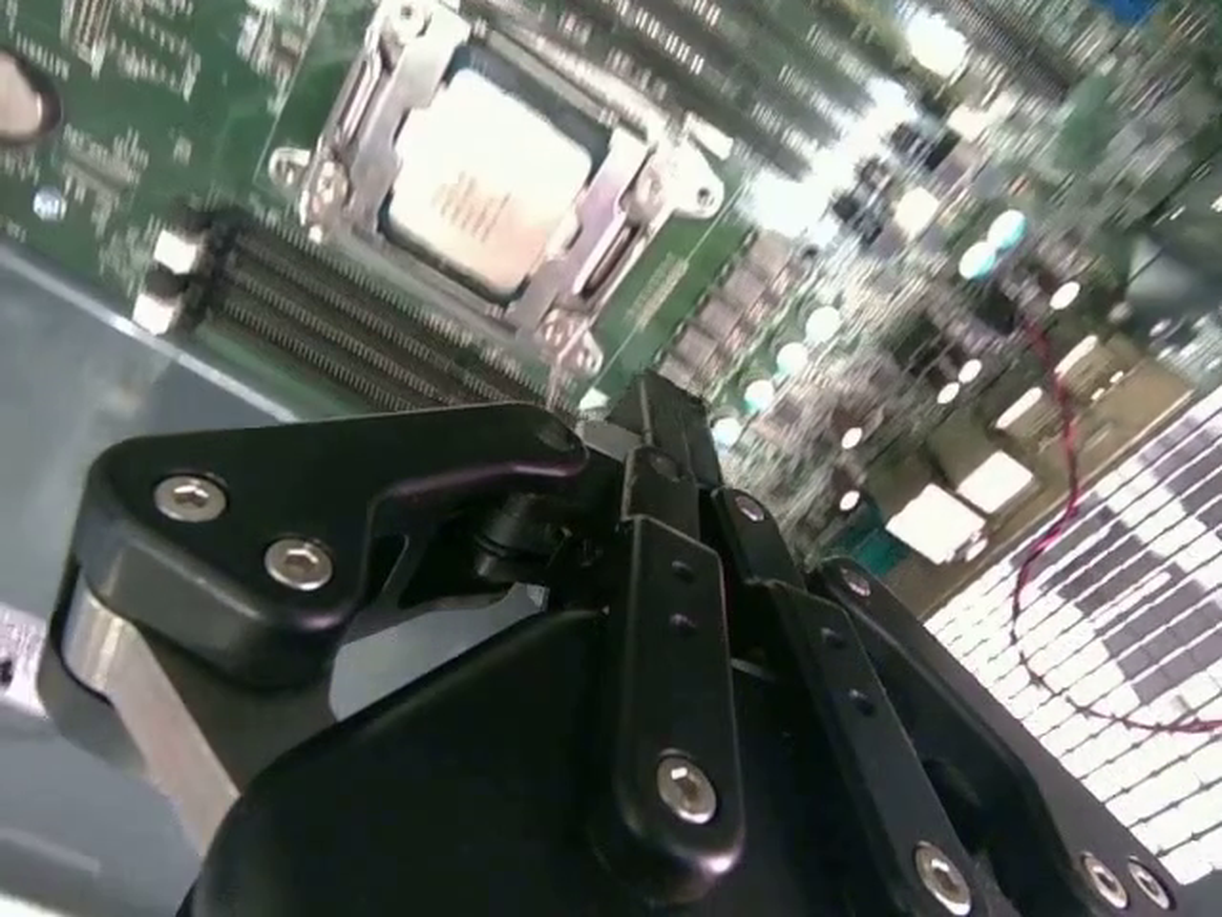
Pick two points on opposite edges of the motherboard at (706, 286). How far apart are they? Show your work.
Real span: about 30.5 cm
Endpoints: (92, 286), (1207, 286)
Apparent span = 1207 - 92 = 1115 px
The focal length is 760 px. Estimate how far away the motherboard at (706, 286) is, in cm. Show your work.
Distance = focal length * real span / apparent span = 760 * 30.5 / 1115 = 20.8 cm
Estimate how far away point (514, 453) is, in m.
0.10
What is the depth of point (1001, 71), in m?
0.18
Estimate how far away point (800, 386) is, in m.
0.22
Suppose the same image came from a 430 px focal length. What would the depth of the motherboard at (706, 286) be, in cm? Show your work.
Distance = focal length * real span / apparent span = 430 * 30.5 / 1115 = 11.8 cm
